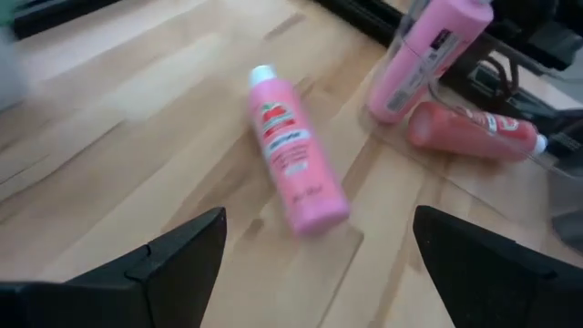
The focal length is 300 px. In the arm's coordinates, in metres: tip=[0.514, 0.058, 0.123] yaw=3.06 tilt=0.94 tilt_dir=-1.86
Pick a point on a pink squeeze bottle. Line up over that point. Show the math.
Pink squeeze bottle: at (291, 156)
Spot straight below the gripper: (259, 284)
Offset right in the image ≈ 0.012 m
Offset up in the image ≈ 0.086 m
Image right, in the arm's axes = (cos(yaw), sin(yaw)) = (cos(3.06), sin(3.06)) = (-0.997, 0.082)
Image up, in the arm's axes = (-sin(yaw), cos(yaw)) = (-0.082, -0.997)
Move = offset right * image right + offset up * image up = 0.012 * (-0.997, 0.082) + 0.086 * (-0.082, -0.997) = (-0.019, -0.085) m
Goal = tip + move = (0.514, 0.058) + (-0.019, -0.085) = (0.495, -0.027) m
Distance to move = sqrt((-0.019)^2 + (-0.085)^2) = 0.087 m
Lined up already (within 0.02 m)? 0.087 >= 0.02, so no
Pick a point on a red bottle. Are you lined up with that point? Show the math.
Red bottle: at (474, 132)
Spot straight below the gripper: (259, 284)
Offset right in the image ≈ 0.209 m
Offset up in the image ≈ 0.152 m
Image right, in the arm's axes = (cos(yaw), sin(yaw)) = (cos(3.06), sin(3.06)) = (-0.997, 0.082)
Image up, in the arm's axes = (-sin(yaw), cos(yaw)) = (-0.082, -0.997)
Move = offset right * image right + offset up * image up = 0.209 * (-0.997, 0.082) + 0.152 * (-0.082, -0.997) = (-0.221, -0.134) m
Goal = tip + move = (0.514, 0.058) + (-0.221, -0.134) = (0.293, -0.076) m
Distance to move = sqrt((-0.221)^2 + (-0.134)^2) = 0.258 m
Lined up (within 0.02 m)? 0.258 >= 0.02, so no
